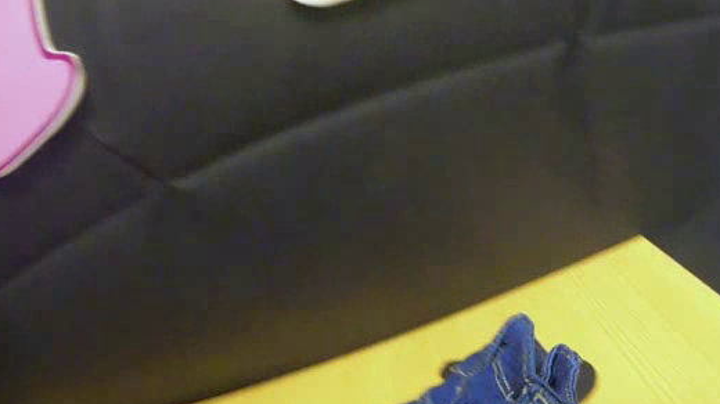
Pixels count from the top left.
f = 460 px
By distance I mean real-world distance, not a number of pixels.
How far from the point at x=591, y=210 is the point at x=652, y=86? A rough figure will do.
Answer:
Estimated: 17 cm.
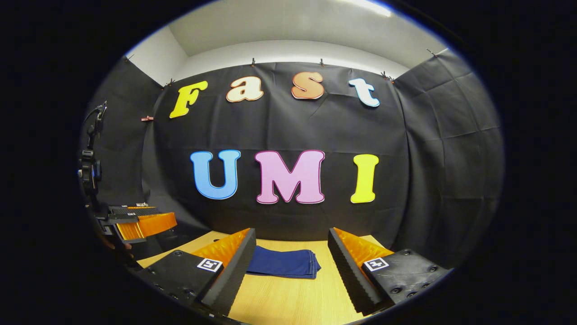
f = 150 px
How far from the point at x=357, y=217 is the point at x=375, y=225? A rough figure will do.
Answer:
Estimated: 17 cm.
